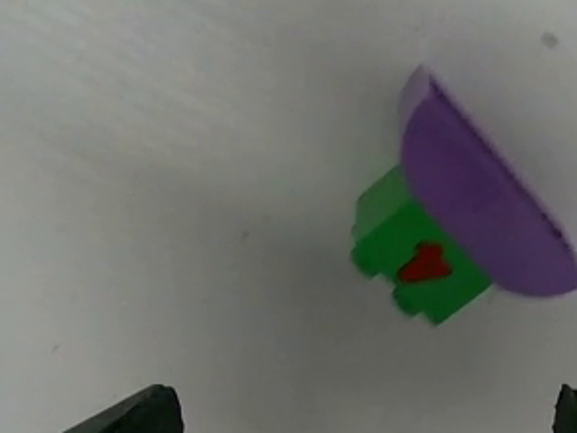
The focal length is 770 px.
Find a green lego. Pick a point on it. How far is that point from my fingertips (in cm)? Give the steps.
Where the fingertips would meet: pixel (365, 403), depth ≈ 14.9 cm
Green lego: pixel (404, 246), depth ≈ 18.8 cm
Ahead = object depth - fingertip depth = 18.8 - 14.9 = 3.9 cm
Right of the fingertips ≈ 0.8 cm
Down from the fingertips ≈ -3.4 cm
Distance = sqrt(ahead^2 + right^2 + down^2) = sqrt(3.9^2 + 0.8^2 + (-3.4)^2) = 5.2 cm
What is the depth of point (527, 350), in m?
0.243
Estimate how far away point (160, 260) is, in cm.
22.4
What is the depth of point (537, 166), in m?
0.212
